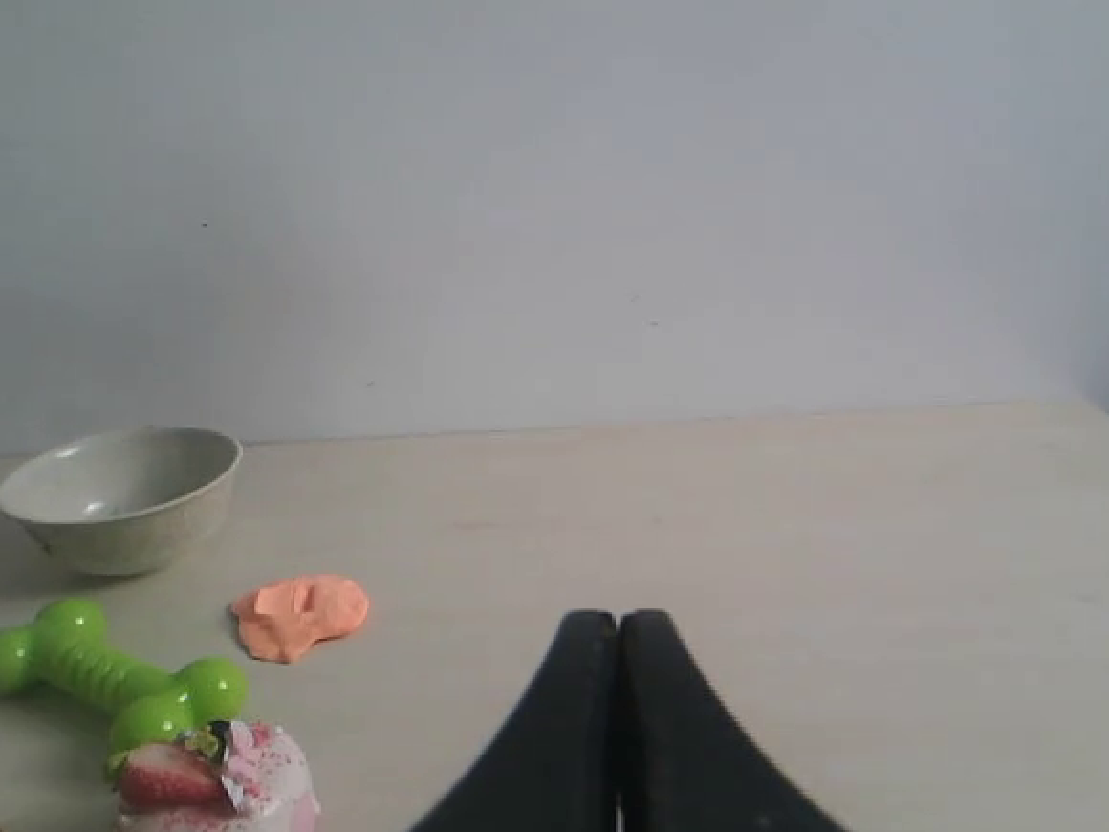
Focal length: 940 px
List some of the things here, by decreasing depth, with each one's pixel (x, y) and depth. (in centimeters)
white bowl: [119, 502]; 58.9 cm
brown object: [283, 620]; 48.0 cm
green bone toy: [65, 649]; 43.6 cm

